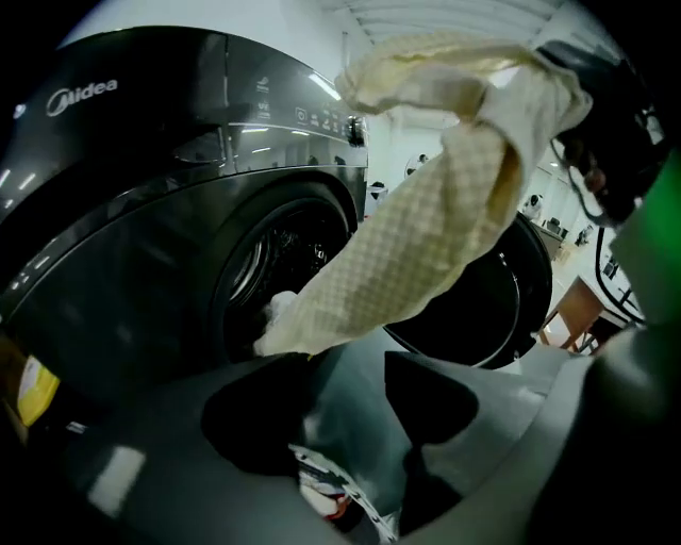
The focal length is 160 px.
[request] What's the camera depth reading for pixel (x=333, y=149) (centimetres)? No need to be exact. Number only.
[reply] 20
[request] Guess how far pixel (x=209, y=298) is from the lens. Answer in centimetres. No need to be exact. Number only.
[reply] 12
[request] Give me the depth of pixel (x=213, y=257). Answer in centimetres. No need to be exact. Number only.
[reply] 11
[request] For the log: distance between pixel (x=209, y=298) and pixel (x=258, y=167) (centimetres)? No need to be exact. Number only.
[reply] 12
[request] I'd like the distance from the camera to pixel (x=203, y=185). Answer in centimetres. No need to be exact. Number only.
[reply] 8
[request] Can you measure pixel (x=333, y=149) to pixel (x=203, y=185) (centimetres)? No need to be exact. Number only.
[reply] 19
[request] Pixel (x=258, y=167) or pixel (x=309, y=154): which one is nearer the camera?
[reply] pixel (x=258, y=167)
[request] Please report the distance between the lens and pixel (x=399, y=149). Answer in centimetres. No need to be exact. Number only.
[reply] 371
